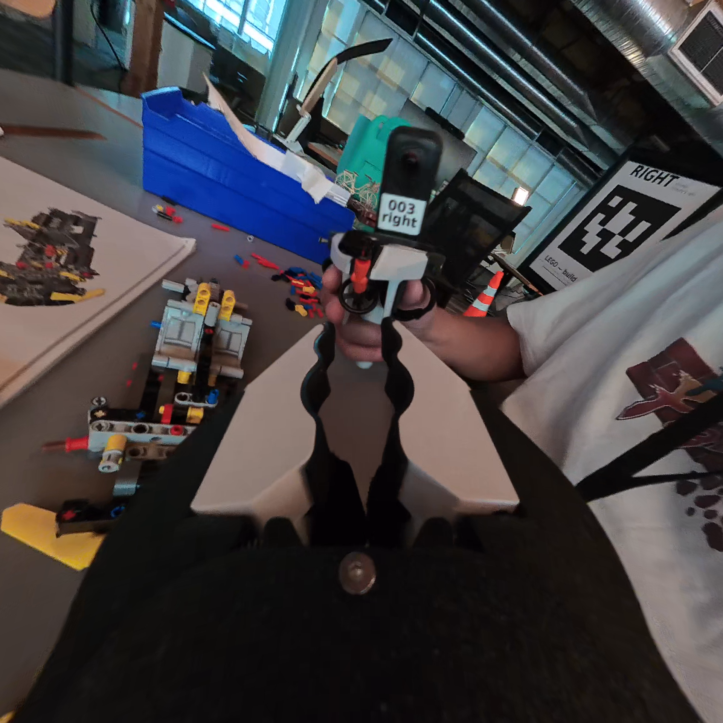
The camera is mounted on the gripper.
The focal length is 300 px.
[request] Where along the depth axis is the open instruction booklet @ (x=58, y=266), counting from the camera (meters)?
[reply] About 0.235 metres.
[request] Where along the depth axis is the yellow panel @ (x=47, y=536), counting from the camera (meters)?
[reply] About 0.124 metres.
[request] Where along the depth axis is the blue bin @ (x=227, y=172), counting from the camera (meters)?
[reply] About 0.400 metres.
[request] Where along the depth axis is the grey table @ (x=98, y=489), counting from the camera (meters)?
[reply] About 0.150 metres.
